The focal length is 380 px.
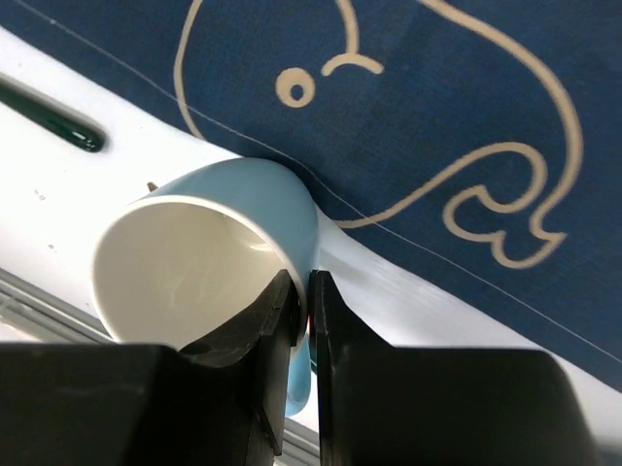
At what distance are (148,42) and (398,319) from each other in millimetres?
219

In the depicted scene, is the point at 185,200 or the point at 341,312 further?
the point at 185,200

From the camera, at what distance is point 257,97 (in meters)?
0.204

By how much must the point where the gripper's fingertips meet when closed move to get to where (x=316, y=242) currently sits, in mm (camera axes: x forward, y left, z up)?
(39, -4, 13)

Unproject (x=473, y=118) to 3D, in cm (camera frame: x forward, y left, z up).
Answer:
(18.7, -7.6, 5.5)

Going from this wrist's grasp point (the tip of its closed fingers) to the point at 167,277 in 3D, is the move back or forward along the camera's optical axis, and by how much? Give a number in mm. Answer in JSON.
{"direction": "forward", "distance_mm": 24}

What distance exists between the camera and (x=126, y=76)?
21.3 cm

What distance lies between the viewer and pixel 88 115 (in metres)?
0.231

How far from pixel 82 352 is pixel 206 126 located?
20.0cm

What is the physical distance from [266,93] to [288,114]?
15 millimetres

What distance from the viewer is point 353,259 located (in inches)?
9.24

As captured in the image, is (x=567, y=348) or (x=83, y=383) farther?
(x=567, y=348)

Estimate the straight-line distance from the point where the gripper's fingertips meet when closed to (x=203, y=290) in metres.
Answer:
0.066

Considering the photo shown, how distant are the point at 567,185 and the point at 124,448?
217 mm

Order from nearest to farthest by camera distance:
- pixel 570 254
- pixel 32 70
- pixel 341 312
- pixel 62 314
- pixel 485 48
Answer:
pixel 341 312 → pixel 485 48 → pixel 570 254 → pixel 32 70 → pixel 62 314

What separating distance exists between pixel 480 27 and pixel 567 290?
0.149 meters

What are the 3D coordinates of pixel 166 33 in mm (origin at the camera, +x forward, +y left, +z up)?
(200, 81, 105)

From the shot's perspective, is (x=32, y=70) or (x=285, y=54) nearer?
(x=285, y=54)

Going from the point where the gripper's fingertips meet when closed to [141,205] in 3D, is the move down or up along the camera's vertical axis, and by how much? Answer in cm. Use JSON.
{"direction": "up", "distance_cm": 2.7}

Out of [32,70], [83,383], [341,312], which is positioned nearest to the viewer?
[83,383]

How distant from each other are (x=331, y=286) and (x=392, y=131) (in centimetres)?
10.6

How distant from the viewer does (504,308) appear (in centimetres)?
22.5

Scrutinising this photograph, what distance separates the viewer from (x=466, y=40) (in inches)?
6.90

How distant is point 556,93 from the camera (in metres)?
0.177

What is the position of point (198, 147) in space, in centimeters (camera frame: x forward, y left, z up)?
(22.5, 7.1, 4.9)

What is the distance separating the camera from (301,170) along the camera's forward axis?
214 millimetres

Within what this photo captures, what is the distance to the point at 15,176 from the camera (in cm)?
26.1
